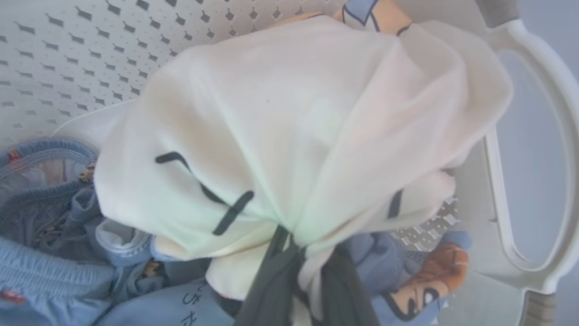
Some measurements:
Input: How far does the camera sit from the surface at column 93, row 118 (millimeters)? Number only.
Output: 185
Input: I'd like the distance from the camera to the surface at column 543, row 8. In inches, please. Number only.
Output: 9.5
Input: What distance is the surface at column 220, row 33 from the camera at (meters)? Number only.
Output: 0.152
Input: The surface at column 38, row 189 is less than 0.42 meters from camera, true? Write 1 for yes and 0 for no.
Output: 1
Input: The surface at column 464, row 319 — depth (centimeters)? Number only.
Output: 11.7
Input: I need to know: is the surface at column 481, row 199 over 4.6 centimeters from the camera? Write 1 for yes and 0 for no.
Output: 1
